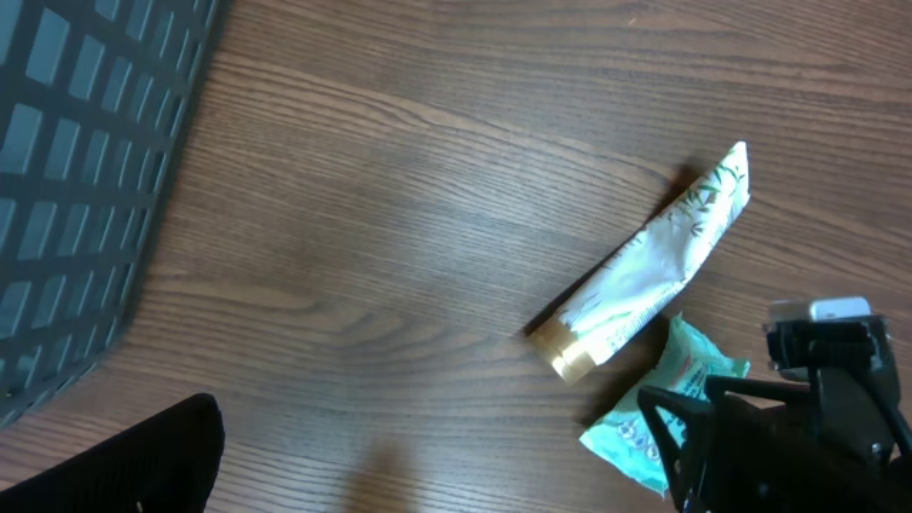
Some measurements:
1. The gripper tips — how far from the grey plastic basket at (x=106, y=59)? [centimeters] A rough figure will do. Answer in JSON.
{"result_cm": 24}
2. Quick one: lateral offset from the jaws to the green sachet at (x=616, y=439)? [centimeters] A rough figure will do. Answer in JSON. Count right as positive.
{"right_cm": 12}
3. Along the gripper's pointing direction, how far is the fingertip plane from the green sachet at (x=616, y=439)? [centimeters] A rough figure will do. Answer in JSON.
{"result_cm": 18}
